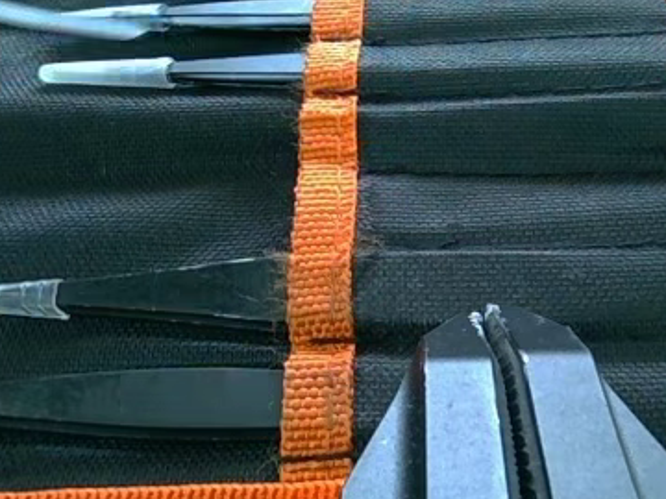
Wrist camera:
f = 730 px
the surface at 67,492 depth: 10 cm.
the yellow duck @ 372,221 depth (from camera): No yellow duck in this image.
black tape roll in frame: No.
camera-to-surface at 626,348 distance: 10 cm.
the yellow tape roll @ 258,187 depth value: Not found.
